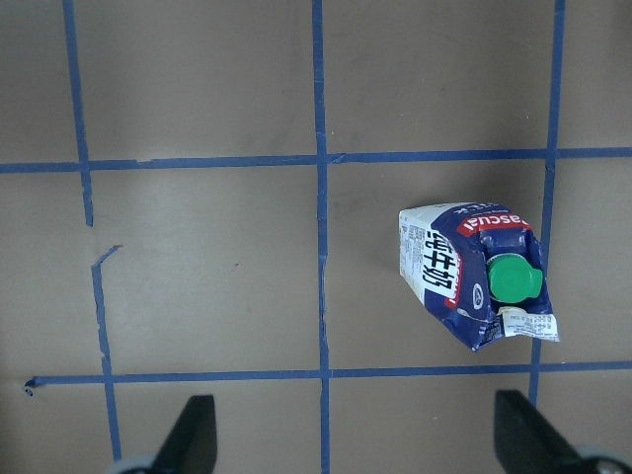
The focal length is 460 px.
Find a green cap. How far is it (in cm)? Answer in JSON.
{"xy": [514, 280], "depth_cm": 30.2}
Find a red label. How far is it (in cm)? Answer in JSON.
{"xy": [470, 226], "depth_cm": 32.2}
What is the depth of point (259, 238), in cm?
49.0
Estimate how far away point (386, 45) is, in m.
0.455
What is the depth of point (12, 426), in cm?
53.0
